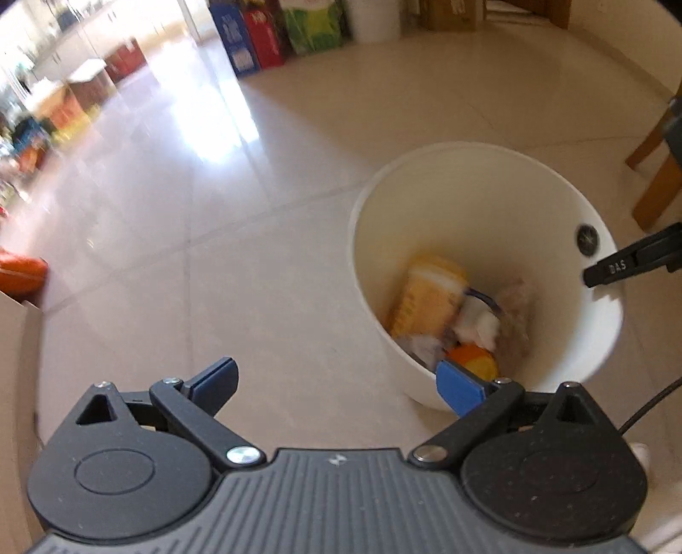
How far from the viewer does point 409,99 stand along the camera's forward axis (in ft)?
2.533

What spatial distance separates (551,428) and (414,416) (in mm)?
426

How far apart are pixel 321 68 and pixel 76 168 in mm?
1219

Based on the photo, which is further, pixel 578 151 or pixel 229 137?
pixel 229 137

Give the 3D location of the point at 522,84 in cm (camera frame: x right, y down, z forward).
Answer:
(63.4, -71.0, 76.8)

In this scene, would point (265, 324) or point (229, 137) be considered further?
point (229, 137)

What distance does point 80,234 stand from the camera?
80.9 centimetres

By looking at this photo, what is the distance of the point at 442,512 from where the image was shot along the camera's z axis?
0.148 ft

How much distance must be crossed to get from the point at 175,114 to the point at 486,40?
1.353 m

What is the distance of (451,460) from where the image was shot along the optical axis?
61 mm

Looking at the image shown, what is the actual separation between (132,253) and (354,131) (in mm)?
658

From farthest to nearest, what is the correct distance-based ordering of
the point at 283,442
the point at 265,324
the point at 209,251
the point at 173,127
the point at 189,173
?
the point at 173,127, the point at 189,173, the point at 209,251, the point at 265,324, the point at 283,442

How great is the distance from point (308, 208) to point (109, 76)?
2.141 metres

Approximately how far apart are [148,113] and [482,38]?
1.523 metres

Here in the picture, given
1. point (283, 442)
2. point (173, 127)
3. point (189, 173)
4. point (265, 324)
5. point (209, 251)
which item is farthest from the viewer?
point (173, 127)

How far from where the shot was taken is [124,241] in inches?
28.90

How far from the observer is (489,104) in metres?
0.730

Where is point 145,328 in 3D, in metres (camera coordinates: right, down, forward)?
(-0.414, 0.077, 0.605)

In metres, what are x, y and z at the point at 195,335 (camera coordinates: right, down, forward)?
(-0.274, 0.083, 0.576)

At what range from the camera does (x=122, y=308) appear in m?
0.640

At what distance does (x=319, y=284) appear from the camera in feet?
1.889

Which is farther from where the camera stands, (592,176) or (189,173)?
(189,173)

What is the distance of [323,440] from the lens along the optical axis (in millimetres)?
462
